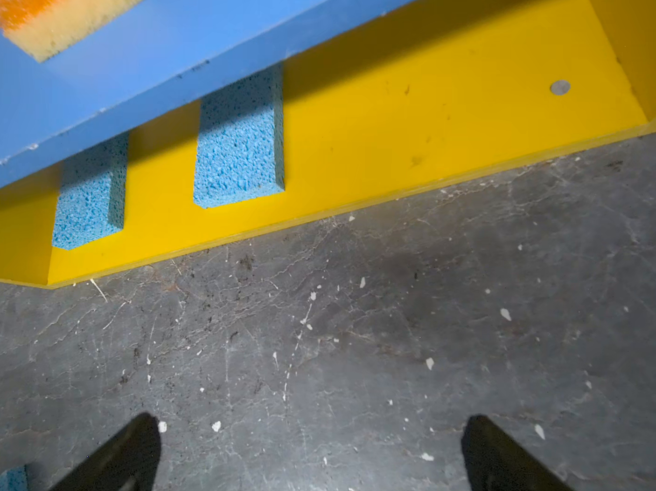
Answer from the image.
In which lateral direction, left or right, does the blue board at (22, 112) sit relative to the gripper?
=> Left
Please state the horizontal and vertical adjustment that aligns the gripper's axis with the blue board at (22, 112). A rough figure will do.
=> 14 cm left / 8 cm up
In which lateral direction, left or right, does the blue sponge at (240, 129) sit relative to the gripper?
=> Left
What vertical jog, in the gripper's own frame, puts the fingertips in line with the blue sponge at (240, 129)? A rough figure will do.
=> 6 cm up
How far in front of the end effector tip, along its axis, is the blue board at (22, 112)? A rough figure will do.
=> 9 cm
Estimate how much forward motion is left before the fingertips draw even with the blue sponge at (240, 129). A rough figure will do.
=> 20 cm
